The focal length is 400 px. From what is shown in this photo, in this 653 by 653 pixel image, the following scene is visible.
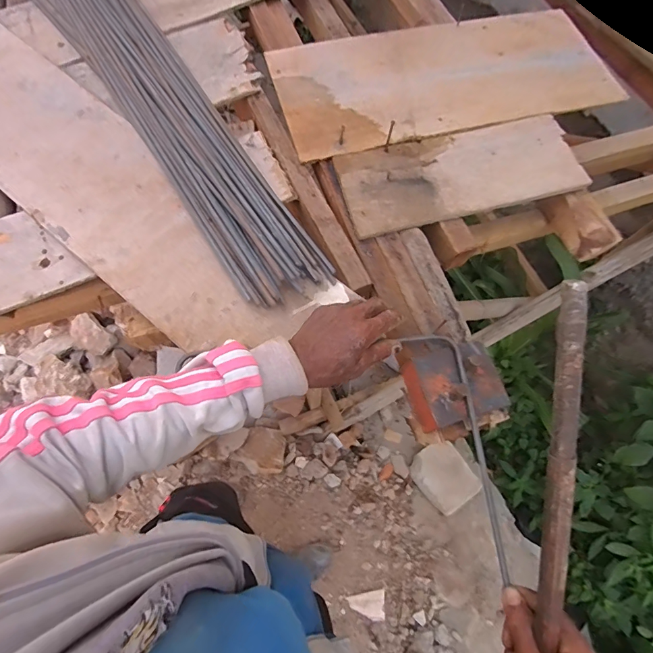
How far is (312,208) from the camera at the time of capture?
595 millimetres

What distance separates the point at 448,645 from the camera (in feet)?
3.983

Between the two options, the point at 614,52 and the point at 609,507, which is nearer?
the point at 614,52

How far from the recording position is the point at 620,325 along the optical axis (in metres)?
1.460

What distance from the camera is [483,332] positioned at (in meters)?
1.244

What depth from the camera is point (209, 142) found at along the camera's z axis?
601 millimetres

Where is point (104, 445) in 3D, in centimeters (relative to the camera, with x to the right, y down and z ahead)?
(-18.8, 10.1, 33.1)

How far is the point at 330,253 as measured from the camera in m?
0.576

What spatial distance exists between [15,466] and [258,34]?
77.7 centimetres

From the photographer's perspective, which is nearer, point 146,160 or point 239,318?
point 239,318

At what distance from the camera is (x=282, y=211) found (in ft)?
1.872

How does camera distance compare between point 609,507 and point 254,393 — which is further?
point 609,507

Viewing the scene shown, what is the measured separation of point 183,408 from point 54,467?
0.106m

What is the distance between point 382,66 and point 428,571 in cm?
142.3

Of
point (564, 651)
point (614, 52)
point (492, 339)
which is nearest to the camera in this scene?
point (564, 651)

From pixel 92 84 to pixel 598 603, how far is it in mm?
2132

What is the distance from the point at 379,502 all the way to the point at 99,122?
1.292 m

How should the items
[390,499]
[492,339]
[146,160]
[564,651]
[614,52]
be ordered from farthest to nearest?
[390,499] → [492,339] → [614,52] → [146,160] → [564,651]

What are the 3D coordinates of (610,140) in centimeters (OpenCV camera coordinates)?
(52.6, -34.3, 76.2)

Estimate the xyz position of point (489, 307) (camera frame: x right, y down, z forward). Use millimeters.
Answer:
(477, -55, 1186)

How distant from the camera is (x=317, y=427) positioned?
1.443 meters

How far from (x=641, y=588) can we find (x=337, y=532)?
100.3 cm

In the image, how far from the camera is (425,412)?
0.487m
